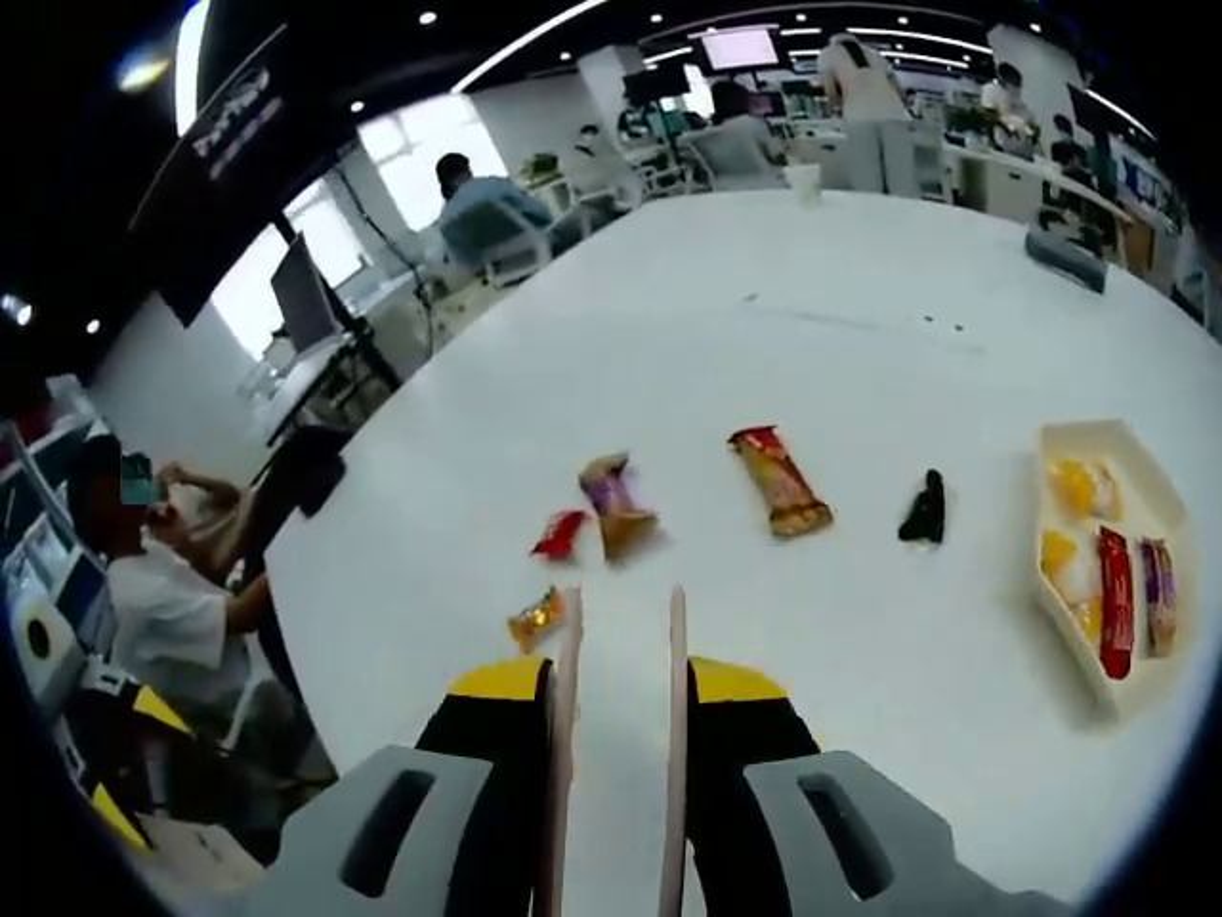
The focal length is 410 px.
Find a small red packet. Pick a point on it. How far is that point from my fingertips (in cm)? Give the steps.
Where the fingertips would meet: at (650, 638), depth: about 12.8 cm
Small red packet: at (562, 530), depth: about 26.2 cm
Ahead = object depth - fingertip depth = 26.2 - 12.8 = 13.4 cm
Right of the fingertips: about -4.7 cm
Down from the fingertips: about -1.8 cm
Straight-line distance = sqrt(ahead^2 + right^2 + down^2) = sqrt(13.4^2 + (-4.7)^2 + (-1.8)^2) = 14.3 cm
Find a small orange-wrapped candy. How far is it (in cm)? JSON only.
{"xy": [795, 511], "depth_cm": 21.4}
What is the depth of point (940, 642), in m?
0.14
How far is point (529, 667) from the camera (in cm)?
9.4
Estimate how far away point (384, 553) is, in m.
0.33
